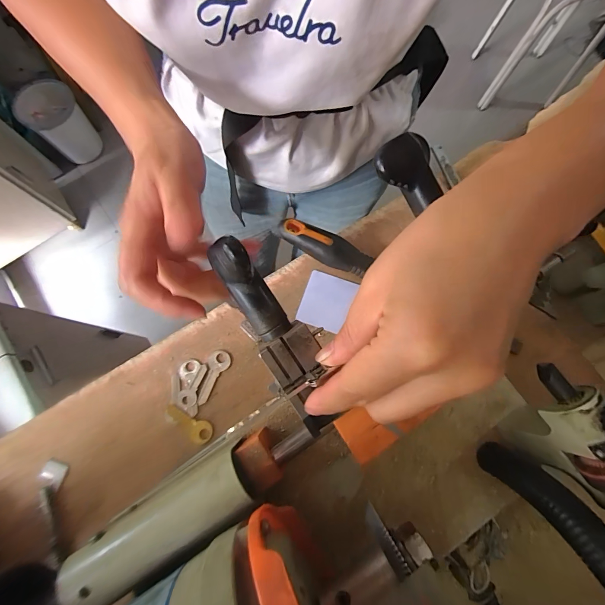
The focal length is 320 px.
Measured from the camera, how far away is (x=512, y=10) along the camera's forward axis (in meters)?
1.239

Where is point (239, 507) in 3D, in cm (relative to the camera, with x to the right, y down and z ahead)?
(-3.5, 11.4, 17.9)

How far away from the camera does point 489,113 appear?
4.562 feet

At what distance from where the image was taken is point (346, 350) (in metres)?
0.154

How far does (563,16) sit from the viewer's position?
130.0 cm

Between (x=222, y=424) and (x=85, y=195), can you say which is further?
(x=85, y=195)

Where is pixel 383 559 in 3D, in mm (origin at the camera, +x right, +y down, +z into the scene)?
(38, 120, 150)

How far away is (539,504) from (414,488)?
0.242ft

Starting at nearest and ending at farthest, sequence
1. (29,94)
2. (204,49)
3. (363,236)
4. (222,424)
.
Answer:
1. (204,49)
2. (222,424)
3. (363,236)
4. (29,94)

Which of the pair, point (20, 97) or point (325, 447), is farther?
point (20, 97)

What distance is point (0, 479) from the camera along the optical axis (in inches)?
10.91

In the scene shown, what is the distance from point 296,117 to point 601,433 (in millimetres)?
338

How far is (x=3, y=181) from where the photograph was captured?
105.0cm

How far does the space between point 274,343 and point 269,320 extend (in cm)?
1.3

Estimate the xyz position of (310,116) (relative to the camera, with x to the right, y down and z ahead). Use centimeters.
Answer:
(0.8, -18.8, 32.5)

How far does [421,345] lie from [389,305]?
0.88 inches

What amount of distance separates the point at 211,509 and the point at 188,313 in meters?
0.109

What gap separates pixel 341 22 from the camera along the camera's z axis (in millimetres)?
185

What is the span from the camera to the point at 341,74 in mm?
221

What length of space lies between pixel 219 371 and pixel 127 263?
15.4 centimetres

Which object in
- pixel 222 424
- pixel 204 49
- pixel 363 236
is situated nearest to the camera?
pixel 204 49

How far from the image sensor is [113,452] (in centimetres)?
28.5

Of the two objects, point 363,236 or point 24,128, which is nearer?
point 363,236
